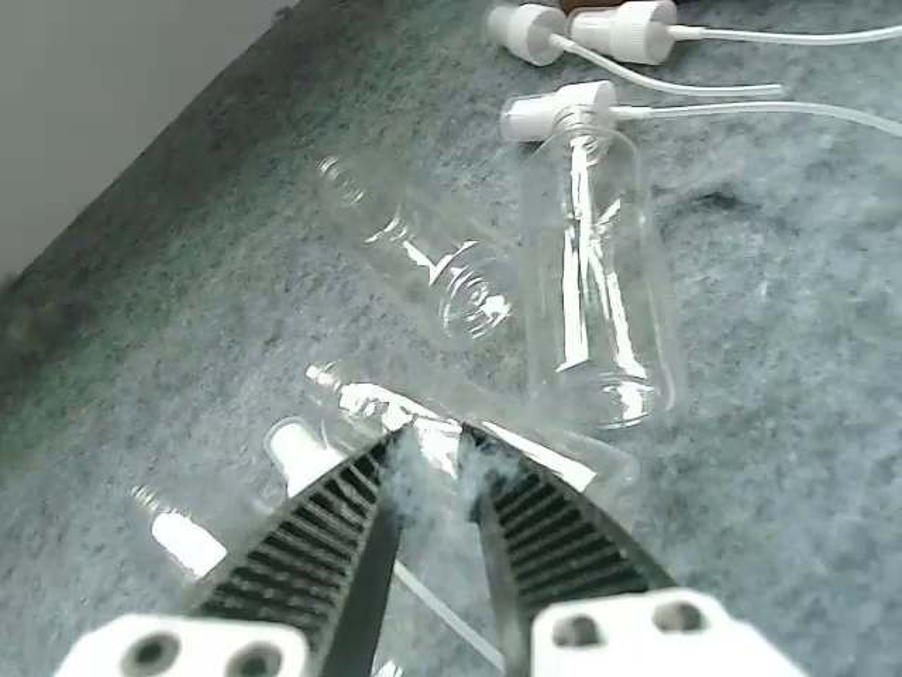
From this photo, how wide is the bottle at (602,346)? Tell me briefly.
The bottle at (602,346) is approximately 4.9 centimetres in width.
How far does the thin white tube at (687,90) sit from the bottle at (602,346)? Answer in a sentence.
The direct distance between the bottle at (602,346) and the thin white tube at (687,90) works out to 10.9 centimetres.
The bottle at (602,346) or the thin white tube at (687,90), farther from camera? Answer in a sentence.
For the bottle at (602,346) versus the thin white tube at (687,90), the deeper object is the thin white tube.
